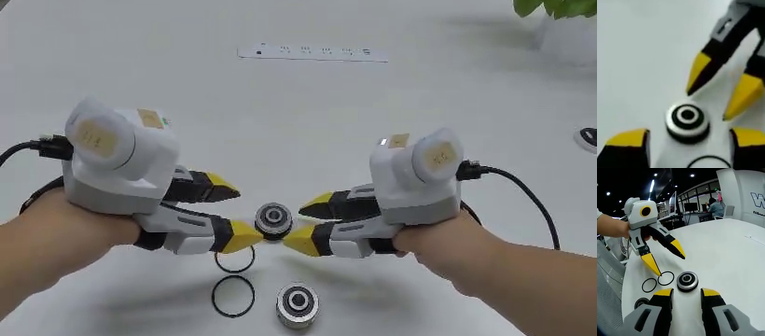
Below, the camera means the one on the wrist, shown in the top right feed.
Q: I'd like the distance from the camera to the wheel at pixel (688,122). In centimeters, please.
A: 16cm
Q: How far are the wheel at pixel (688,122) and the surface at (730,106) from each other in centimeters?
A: 4cm
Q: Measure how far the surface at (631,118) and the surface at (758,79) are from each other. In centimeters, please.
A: 13cm
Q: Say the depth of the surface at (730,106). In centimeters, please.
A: 16cm
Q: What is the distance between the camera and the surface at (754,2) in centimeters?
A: 17cm
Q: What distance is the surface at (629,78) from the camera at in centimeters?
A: 22cm
